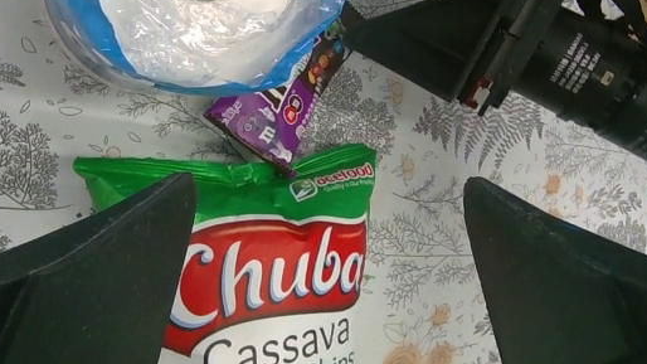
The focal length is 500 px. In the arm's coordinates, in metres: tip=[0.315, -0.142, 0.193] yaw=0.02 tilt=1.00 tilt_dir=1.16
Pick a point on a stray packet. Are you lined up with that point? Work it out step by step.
Stray packet: at (257, 353)
Going straight down, the gripper lands at: (175, 156)
Offset right in the picture ≈ 0.016 m
Offset up in the picture ≈ -0.090 m
Picture right, in the arm's axes = (cos(yaw), sin(yaw)) = (cos(0.02), sin(0.02)) = (1.000, 0.020)
Picture up, in the arm's axes = (-sin(yaw), cos(yaw)) = (-0.020, 1.000)
Move = offset right × picture right + offset up × picture up = 0.016 × (1.000, 0.020) + (-0.090) × (-0.020, 1.000) = (0.018, -0.090) m
New position = tip + move = (0.315, -0.142) + (0.018, -0.090) = (0.333, -0.232) m
Distance to move = √(0.018² + (-0.090)²) = 0.092 m
Lined up (within 0.02 m)? 0.092 ≥ 0.02, so no
